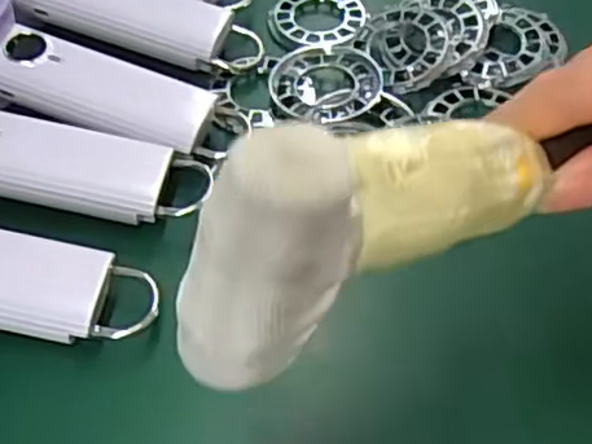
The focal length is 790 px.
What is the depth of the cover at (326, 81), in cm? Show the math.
Opposite edges: (268, 85), (383, 85)
Actual size: about 6.1 cm
Size in pixels = 383 - 268 = 115 px
Depth = focal length * actual size / size in pixels = 790 * 6.1 / 115 = 41.9 cm
